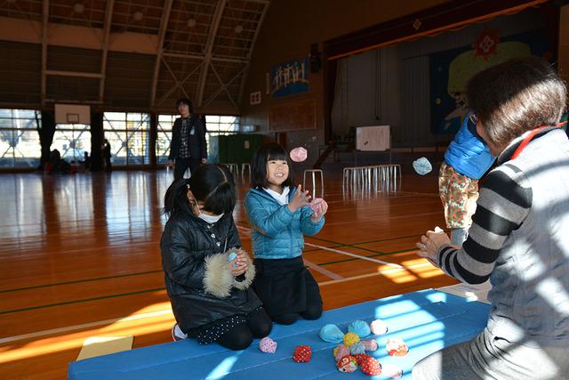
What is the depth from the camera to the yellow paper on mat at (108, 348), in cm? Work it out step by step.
Edge pixels: (80, 350), (133, 339)
Actual size parallel to the image plane ≈ 25.6 cm
Size in the image = √((133 − 80)² + (350 − 339)²) = 54 px
Focal length ≈ 500 px
Distance from the camera = focal length × actual size / size in the image = 500 × 25.6 / 54 = 237.0 cm
